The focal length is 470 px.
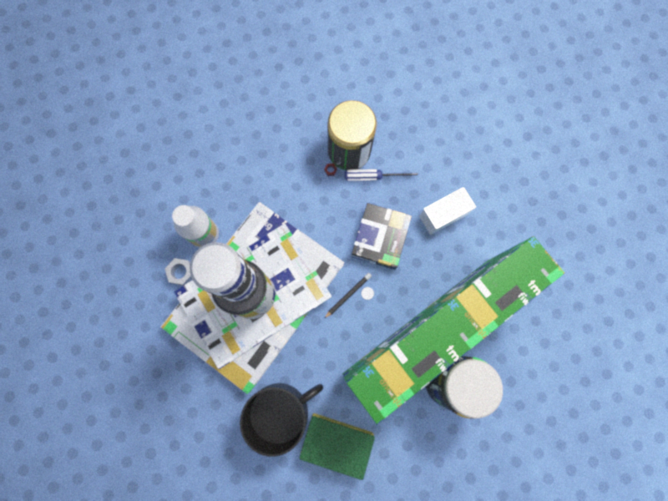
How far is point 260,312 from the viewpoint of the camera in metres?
0.67

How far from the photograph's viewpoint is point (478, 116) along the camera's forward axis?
82.1cm

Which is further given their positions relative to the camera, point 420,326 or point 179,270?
point 179,270

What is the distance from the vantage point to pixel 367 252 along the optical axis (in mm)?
744

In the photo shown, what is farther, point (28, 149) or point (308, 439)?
point (28, 149)

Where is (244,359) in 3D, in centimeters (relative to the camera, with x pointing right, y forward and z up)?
(-13.6, 71.4, -16.6)

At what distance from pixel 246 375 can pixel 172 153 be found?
0.39 m

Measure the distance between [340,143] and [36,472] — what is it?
2.191 ft

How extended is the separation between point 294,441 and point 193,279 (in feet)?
1.06

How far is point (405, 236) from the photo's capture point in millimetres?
750

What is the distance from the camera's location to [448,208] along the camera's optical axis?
74.2 centimetres

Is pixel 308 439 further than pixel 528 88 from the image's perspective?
No

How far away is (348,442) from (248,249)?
1.066ft

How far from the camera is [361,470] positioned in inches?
26.52

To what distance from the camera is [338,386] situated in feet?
2.39

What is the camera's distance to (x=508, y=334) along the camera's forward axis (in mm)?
748

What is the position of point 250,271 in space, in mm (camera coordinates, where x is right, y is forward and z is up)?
(-98, 547, -25)
